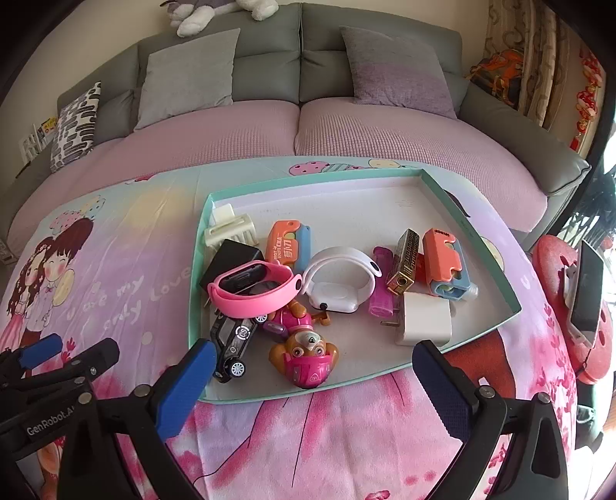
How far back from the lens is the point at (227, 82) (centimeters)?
About 59.5 cm from the camera.
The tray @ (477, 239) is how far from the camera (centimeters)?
About 21.6 cm.
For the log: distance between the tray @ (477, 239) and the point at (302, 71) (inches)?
Just about 36.0 in.
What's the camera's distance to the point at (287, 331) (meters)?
Depth: 0.167 m.
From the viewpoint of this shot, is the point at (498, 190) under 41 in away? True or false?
true
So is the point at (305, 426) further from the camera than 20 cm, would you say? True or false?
false
